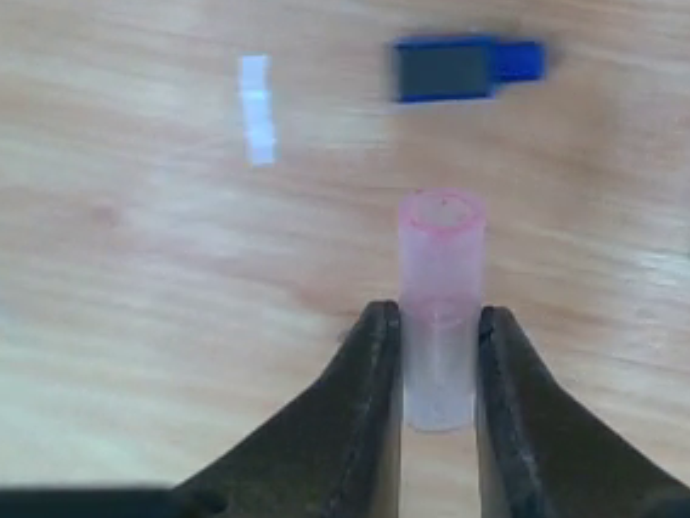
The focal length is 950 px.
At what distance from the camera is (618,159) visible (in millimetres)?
210

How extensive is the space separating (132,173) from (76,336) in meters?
0.048

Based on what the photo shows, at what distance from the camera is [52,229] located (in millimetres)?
245

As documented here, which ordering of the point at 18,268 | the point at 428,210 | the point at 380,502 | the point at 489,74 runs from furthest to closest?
the point at 18,268
the point at 489,74
the point at 428,210
the point at 380,502

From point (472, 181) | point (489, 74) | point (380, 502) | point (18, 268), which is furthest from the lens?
point (18, 268)

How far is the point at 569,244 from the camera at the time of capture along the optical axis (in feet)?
0.718

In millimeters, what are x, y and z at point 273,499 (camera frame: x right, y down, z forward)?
(-5, 19, 78)

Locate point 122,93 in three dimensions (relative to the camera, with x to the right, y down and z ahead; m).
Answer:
(-0.052, -0.039, 0.229)

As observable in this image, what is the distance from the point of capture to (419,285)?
0.464ft

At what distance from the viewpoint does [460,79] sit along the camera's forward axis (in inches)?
7.84

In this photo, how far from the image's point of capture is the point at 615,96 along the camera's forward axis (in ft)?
0.673

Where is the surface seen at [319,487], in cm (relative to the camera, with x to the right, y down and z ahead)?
(-0.2, 1.9, 8.1)

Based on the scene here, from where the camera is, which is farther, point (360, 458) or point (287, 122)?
point (287, 122)

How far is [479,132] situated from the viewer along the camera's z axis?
0.702ft

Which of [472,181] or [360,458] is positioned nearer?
[360,458]

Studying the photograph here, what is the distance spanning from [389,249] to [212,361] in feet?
0.184

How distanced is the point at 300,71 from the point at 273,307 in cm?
5.9

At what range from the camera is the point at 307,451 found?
0.090 meters

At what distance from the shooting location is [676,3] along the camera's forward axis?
0.642 feet

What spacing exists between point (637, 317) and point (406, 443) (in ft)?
0.221

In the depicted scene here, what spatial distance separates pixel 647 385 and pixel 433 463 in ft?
0.191

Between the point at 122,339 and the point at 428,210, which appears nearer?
the point at 428,210

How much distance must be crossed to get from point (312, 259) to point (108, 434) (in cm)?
7.7
